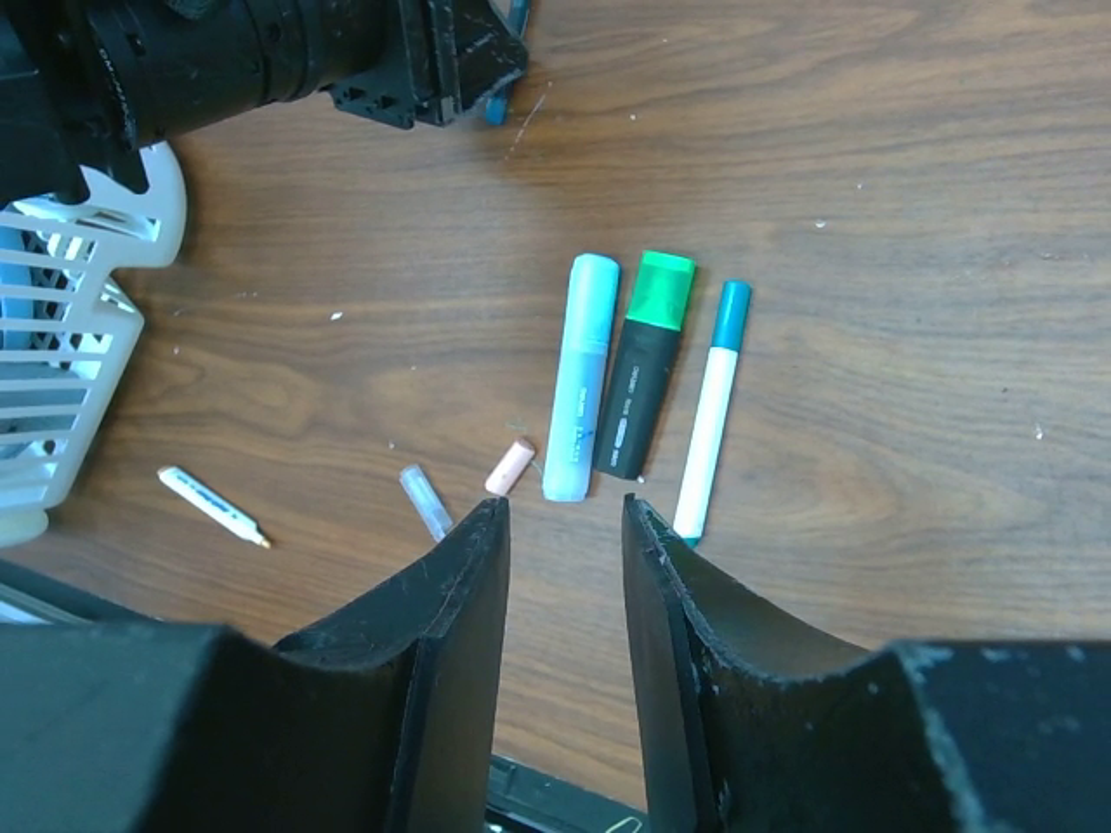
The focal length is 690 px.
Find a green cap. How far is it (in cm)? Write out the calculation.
Position in the image: (662, 294)
Endpoints: (653, 325), (669, 256)
Size in the image = sqrt((669 - 653)^2 + (325 - 256)^2) = 71 px
True size ≈ 3.1 cm
Distance = focal length * true size / size in the image = 690 * 3.1 / 71 = 30.1 cm
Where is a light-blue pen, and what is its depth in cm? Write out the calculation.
Position in the image: (596, 276)
Endpoints: (564, 500), (597, 256)
Size in the image = sqrt((597 - 564)^2 + (500 - 256)^2) = 246 px
True size ≈ 11.6 cm
Distance = focal length * true size / size in the image = 690 * 11.6 / 246 = 32.5 cm
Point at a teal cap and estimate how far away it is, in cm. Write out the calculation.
Position in the image: (735, 294)
Endpoints: (725, 348), (738, 281)
Size in the image = sqrt((738 - 725)^2 + (348 - 281)^2) = 68 px
True size ≈ 3.0 cm
Distance = focal length * true size / size in the image = 690 * 3.0 / 68 = 30.4 cm
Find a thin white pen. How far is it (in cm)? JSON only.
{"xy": [183, 485], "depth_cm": 46.0}
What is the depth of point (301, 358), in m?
0.42
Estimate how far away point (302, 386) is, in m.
0.42
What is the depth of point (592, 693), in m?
0.34
